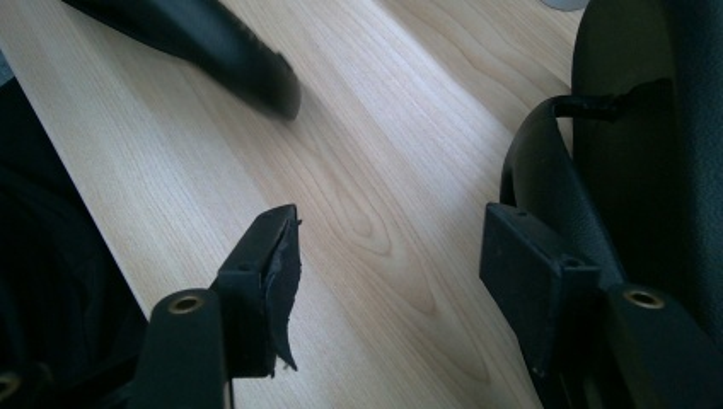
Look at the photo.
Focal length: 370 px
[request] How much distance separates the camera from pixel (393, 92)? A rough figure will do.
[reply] approx. 22cm
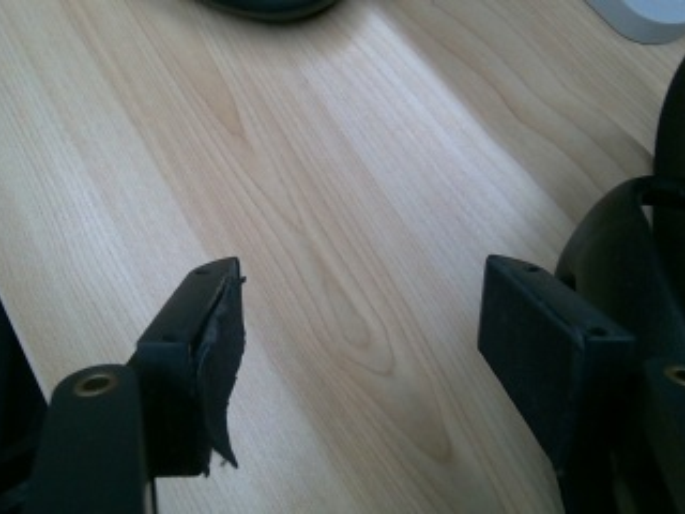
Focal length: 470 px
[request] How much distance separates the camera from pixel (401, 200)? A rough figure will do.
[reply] approx. 20cm
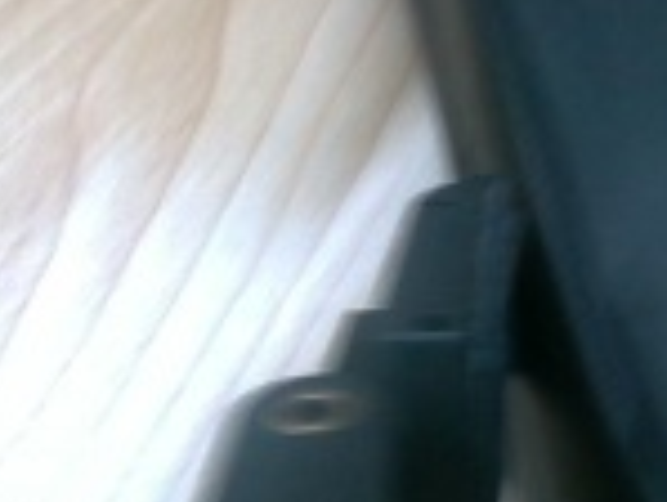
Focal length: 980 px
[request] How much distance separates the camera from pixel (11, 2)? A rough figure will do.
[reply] approx. 20cm
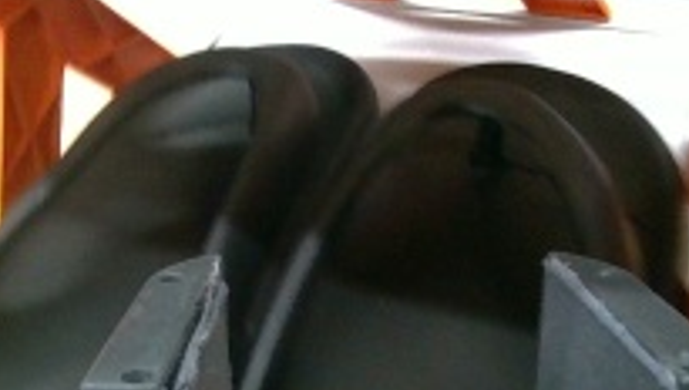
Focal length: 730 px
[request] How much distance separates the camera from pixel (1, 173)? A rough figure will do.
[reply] approx. 26cm
